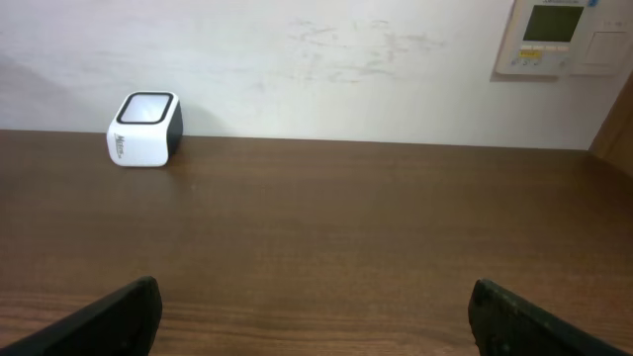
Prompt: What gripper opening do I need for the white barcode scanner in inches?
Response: approximately 4.6 inches

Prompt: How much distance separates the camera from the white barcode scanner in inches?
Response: approximately 19.3 inches

